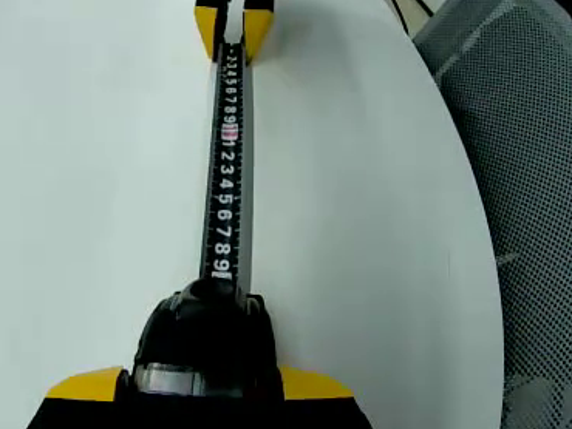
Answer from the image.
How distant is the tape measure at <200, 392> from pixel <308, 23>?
0.347 meters.

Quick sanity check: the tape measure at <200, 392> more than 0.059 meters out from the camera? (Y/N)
Y.

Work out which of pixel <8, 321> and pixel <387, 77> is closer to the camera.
Pixel <8, 321>.

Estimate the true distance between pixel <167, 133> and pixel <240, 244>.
0.101 meters.

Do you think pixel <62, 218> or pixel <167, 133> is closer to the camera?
Pixel <62, 218>.

